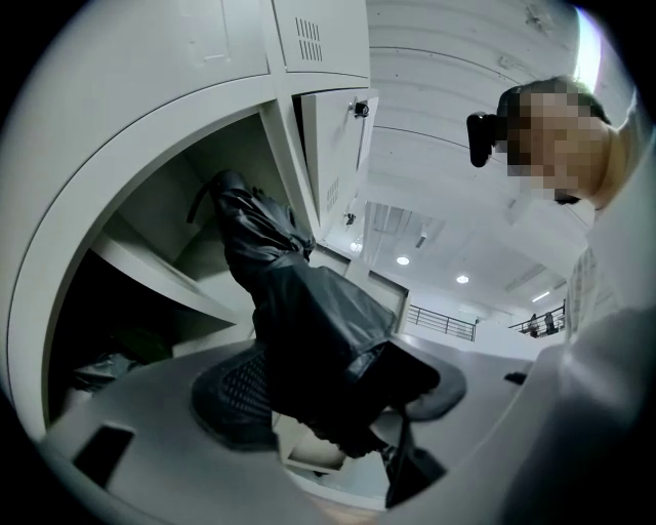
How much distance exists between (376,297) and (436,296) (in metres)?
6.49

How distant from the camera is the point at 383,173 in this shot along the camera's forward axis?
1565mm

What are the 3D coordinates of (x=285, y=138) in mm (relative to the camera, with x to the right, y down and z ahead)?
(-53, -157, 163)

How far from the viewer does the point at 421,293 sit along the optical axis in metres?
5.32

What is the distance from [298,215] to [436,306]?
6521 mm

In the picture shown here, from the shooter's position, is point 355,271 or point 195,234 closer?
point 355,271

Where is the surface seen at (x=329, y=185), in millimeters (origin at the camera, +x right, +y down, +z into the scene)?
(5, -154, 291)

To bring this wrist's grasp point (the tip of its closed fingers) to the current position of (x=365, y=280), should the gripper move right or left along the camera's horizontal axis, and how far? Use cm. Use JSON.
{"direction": "right", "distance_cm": 6.9}

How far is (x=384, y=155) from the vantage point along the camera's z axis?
1.39 metres

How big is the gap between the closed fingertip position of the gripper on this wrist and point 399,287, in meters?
0.25

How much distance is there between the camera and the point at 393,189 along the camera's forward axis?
1.49 meters

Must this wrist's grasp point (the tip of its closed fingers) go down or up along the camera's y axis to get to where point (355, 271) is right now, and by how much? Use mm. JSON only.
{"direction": "up", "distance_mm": 34}

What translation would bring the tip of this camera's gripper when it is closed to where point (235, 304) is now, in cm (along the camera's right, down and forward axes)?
(-19.1, 3.1, 16.6)

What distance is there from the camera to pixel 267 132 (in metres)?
0.15

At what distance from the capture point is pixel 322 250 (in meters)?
0.32

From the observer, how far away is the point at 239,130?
171mm

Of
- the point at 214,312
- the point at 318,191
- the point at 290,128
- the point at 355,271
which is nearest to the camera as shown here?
the point at 290,128

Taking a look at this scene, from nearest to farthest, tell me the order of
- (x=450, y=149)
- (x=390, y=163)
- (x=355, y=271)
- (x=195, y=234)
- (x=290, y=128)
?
1. (x=290, y=128)
2. (x=355, y=271)
3. (x=195, y=234)
4. (x=450, y=149)
5. (x=390, y=163)

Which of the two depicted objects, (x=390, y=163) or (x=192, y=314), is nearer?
(x=192, y=314)

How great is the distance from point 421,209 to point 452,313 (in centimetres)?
559.1

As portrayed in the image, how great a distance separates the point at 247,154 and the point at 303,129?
105 mm

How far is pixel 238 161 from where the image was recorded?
0.754 ft

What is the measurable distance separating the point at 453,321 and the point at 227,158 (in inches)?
274.91

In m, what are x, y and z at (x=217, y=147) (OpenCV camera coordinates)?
(-0.204, -0.214, 0.213)

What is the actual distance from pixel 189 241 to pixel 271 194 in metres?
0.34

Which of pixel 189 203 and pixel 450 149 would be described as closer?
pixel 189 203

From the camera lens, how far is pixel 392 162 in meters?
1.41
